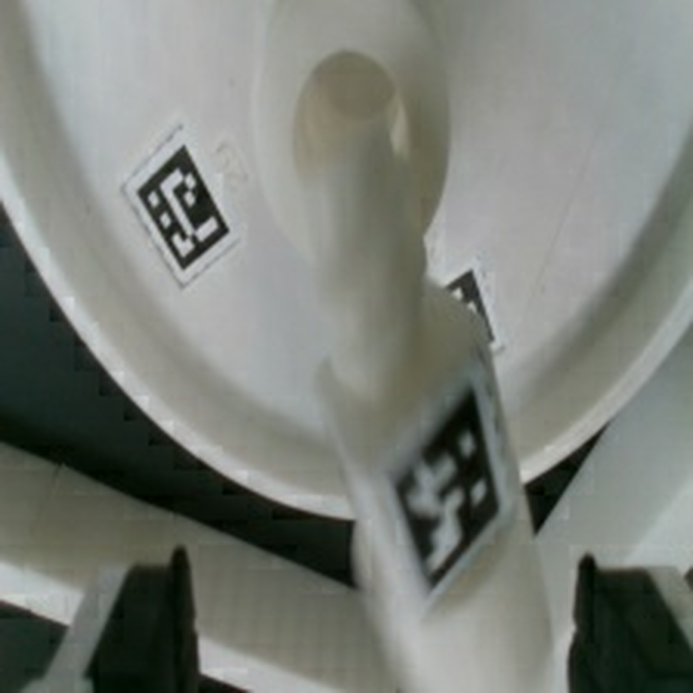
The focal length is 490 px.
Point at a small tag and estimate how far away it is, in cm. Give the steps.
Pixel: (171, 196)
Edges: (147, 225), (209, 192)
Size in the image = √((209 - 147)² + (225 - 192)²) = 70 px
Physical size ≈ 2.2 cm
Depth = focal length × physical size / size in the image = 490 × 2.2 / 70 = 15.4 cm
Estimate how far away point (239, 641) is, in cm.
22.0
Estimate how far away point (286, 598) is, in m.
0.234
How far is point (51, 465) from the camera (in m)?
0.221
